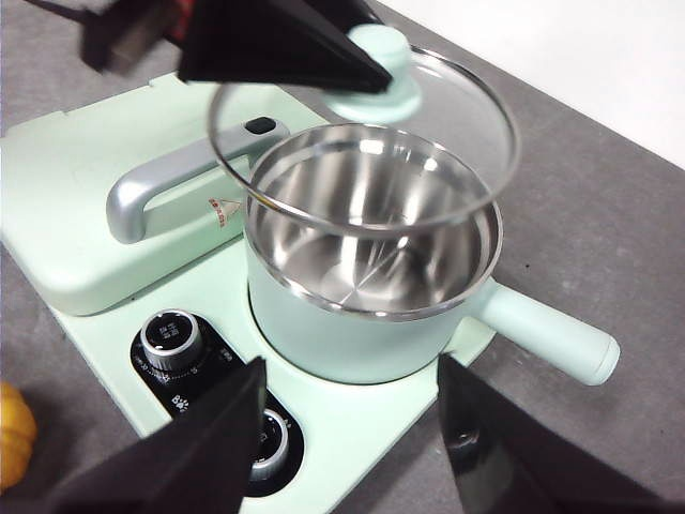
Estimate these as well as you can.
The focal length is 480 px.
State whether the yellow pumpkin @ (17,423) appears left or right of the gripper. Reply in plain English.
The side of the gripper that the yellow pumpkin @ (17,423) is on is the left.
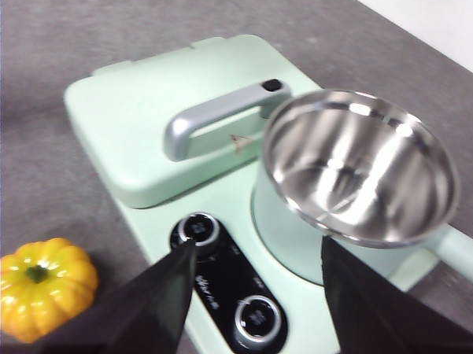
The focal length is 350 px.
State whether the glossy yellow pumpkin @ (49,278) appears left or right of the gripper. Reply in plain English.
The side of the gripper that the glossy yellow pumpkin @ (49,278) is on is the left.
